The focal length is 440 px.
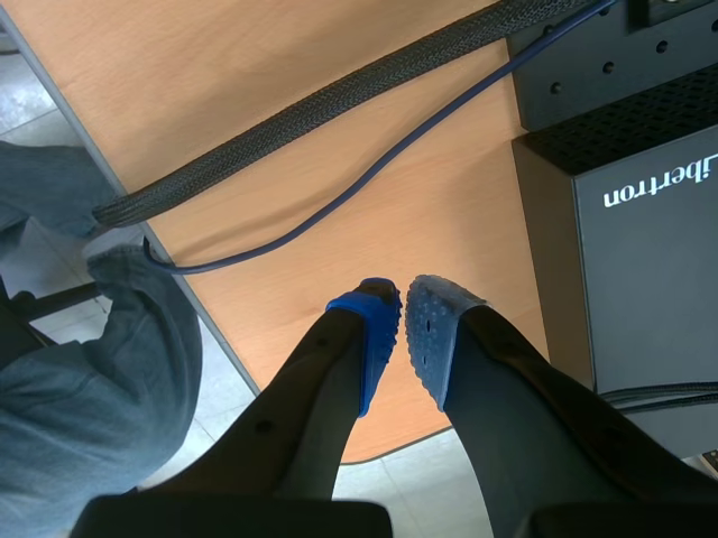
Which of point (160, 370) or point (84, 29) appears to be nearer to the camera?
point (84, 29)

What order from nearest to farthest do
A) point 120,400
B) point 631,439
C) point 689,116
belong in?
point 631,439 < point 689,116 < point 120,400

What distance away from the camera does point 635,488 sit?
5.4 centimetres

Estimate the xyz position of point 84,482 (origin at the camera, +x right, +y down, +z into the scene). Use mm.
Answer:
(-407, 301, 639)

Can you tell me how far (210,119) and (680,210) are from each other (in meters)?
0.253

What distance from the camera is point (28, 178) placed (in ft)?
2.319

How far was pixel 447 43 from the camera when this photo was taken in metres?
0.215

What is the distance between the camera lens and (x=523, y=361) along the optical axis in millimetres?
82

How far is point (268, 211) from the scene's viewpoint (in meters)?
0.280

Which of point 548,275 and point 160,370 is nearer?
point 548,275

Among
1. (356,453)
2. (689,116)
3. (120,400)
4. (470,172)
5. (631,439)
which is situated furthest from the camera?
(120,400)

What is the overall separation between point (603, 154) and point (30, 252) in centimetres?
122.6

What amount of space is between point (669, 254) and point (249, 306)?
25.7 cm

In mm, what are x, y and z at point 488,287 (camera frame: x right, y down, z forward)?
(92, 7, 322)

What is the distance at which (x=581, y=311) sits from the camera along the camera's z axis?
251 mm

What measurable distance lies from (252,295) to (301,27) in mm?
170

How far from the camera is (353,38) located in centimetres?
23.8

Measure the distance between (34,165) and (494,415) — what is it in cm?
86.7

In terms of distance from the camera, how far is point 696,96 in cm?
22.8

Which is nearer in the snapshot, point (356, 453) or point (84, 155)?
point (356, 453)

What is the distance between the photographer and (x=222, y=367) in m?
1.215

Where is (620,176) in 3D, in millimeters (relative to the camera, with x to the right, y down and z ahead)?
(121, -48, 205)

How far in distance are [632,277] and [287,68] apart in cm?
21.8
